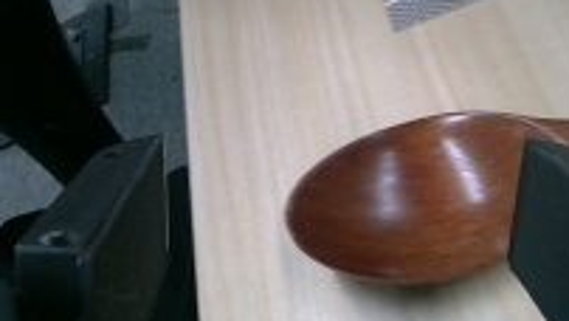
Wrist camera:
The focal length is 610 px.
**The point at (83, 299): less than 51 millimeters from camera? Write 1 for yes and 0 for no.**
0

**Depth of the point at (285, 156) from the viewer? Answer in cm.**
18.6 centimeters

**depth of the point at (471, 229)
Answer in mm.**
135 millimeters

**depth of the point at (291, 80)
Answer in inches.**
7.9 inches

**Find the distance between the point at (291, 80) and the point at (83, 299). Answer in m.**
0.141 meters

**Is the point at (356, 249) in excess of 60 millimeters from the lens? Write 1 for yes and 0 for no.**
1

